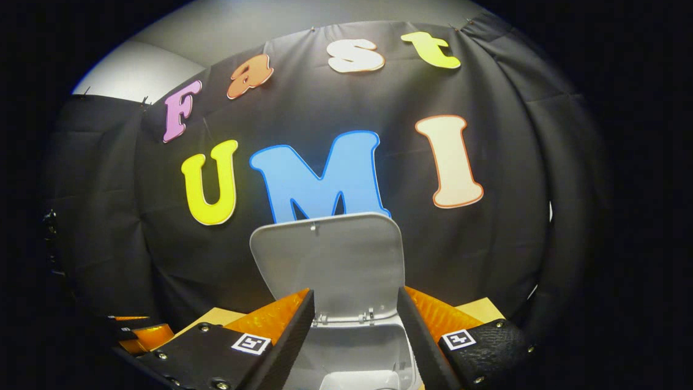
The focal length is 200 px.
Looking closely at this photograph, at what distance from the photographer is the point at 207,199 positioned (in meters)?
0.533

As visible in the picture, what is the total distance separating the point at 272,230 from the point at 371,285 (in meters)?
0.156

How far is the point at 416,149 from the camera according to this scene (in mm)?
485

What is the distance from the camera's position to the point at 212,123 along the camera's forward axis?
53.1 centimetres

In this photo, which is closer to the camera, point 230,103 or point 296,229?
point 296,229

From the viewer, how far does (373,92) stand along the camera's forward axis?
0.494m

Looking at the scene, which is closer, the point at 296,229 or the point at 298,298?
the point at 298,298

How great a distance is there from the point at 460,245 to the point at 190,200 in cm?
90.1

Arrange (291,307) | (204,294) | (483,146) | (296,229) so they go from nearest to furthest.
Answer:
1. (291,307)
2. (296,229)
3. (483,146)
4. (204,294)

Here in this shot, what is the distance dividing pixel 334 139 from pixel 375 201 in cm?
21.1

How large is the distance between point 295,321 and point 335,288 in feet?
0.545

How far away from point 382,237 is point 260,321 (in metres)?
0.178

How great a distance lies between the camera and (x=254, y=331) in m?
0.071

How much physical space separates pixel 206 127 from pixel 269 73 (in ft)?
1.011

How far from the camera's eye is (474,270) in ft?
1.547

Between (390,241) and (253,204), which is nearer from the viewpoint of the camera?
(390,241)

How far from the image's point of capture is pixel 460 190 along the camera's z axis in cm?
47.5

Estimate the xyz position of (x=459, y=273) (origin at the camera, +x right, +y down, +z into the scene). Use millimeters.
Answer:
(341, 264, 476)

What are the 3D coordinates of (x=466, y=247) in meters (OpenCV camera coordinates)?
(0.351, 0.169, 0.475)

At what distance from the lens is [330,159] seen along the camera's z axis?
49.6 cm

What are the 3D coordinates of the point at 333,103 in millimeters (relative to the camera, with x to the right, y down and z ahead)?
(-40, -297, 501)

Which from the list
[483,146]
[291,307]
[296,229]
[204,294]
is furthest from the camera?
[204,294]

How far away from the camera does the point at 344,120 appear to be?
49.9cm
